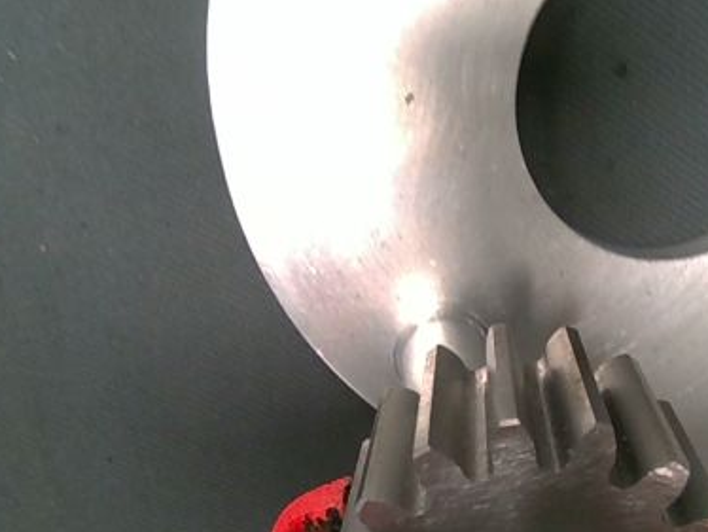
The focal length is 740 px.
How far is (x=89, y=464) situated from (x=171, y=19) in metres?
0.079

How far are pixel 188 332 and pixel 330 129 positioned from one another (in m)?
0.043

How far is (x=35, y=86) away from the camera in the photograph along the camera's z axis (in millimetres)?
119

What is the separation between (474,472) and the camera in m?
0.070

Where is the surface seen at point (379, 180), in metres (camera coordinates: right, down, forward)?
(0.004, -0.013, 0.115)

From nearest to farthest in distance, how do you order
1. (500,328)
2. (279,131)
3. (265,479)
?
(500,328) < (279,131) < (265,479)

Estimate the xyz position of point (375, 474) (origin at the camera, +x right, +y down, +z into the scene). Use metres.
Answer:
(0.002, 0.021, 0.074)

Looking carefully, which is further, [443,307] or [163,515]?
[163,515]

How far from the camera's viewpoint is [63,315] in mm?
130

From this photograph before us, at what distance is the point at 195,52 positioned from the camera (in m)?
0.116

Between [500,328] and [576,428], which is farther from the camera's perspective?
[500,328]

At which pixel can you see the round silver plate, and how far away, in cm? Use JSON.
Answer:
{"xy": [373, 156], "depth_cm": 11.4}

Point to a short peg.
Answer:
(442, 339)

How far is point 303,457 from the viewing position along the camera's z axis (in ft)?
0.449

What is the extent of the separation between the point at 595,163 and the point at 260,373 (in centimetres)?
6.7

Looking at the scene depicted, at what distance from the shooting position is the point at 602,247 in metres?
0.119

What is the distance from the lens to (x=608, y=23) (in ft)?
0.371

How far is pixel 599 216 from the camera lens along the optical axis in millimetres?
121

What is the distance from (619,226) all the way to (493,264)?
2.3cm
